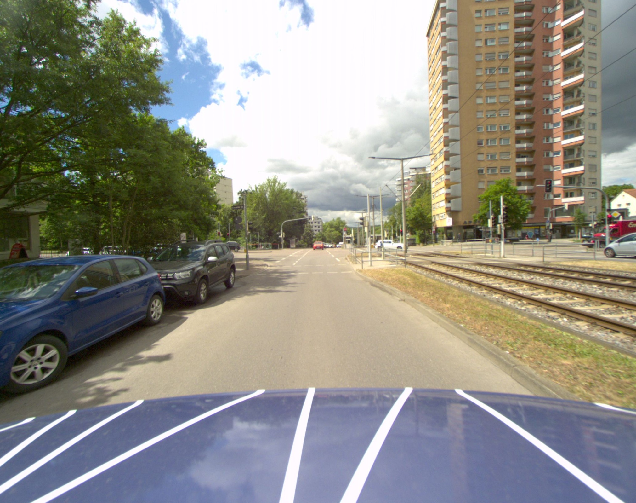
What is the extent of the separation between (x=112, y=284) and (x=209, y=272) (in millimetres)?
3398

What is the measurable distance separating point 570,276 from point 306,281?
10803mm

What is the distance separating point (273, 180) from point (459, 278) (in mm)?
55724

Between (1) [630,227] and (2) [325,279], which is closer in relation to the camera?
(2) [325,279]

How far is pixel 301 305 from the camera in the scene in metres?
7.66

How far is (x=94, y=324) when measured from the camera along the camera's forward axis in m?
4.02

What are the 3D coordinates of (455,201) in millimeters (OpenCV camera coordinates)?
(26794, -9855, 56609)

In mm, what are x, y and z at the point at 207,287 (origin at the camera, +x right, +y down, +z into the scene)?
(-3061, 991, 7827)

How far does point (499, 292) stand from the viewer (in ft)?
29.7

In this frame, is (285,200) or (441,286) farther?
(285,200)

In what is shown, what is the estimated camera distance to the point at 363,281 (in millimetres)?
11279

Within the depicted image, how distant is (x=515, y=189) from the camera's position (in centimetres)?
4577

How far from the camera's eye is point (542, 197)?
5702 cm

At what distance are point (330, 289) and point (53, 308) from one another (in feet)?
23.7

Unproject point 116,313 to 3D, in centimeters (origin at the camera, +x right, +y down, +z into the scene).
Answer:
(-321, 97, 450)

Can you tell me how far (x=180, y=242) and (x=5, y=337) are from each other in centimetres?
1307

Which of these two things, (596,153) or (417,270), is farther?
(596,153)

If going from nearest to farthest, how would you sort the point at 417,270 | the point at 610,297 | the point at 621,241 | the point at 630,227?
the point at 610,297
the point at 417,270
the point at 621,241
the point at 630,227

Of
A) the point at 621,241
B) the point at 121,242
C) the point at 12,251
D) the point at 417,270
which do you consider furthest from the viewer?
the point at 12,251

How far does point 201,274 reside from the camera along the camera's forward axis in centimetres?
752

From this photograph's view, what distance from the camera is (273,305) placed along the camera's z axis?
25.1 ft

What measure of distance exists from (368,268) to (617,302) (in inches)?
386

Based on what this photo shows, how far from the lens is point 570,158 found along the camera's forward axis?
2196 inches
